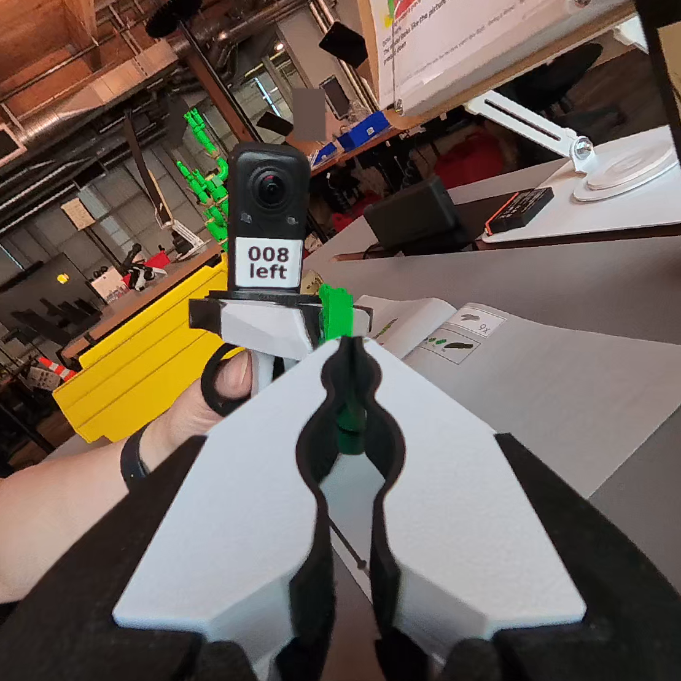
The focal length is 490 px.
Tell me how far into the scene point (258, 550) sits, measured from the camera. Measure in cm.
Maybe 7.1 centimeters.
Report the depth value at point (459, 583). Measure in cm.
6.5 centimeters or so.
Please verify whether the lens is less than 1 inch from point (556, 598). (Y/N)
N.
